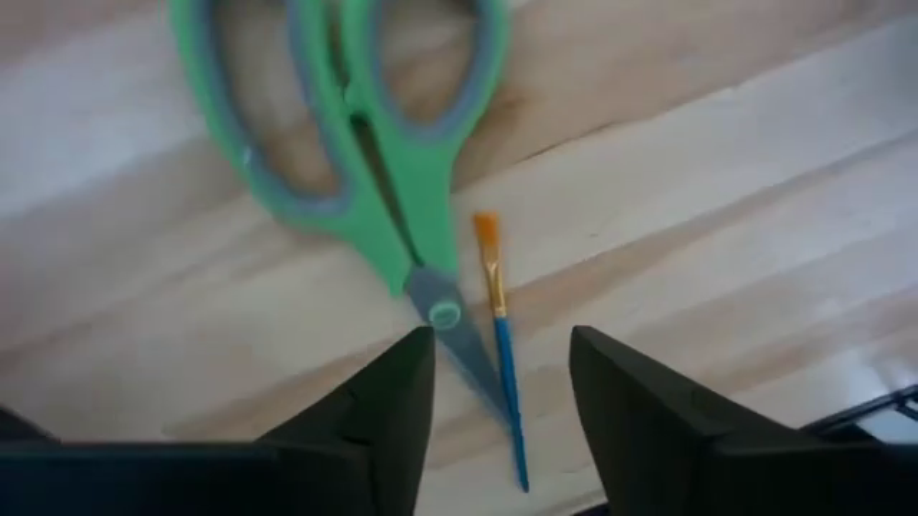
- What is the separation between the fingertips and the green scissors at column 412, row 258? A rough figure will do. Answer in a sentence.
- The Euclidean distance from the gripper fingertips to the green scissors at column 412, row 258 is 0.05 meters.
